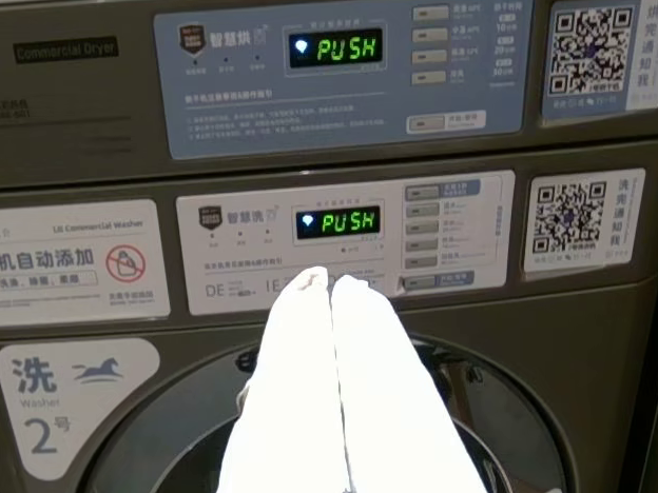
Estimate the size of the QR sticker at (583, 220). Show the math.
Actual size: about 10.0 cm
Edges: (529, 225), (638, 215)
Size in the image = sqrt((638 - 529)^2 + (225 - 215)^2) = 109 px
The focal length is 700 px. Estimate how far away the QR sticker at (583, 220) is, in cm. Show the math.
Depth = focal length * actual size / size in the image = 700 * 10.0 / 109 = 64.2 cm
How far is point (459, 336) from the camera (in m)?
0.640
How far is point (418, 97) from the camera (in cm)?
53.7
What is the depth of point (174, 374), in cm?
63.2
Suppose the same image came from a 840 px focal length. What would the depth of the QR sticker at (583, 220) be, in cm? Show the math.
Depth = focal length * actual size / size in the image = 840 * 10.0 / 109 = 77.1 cm
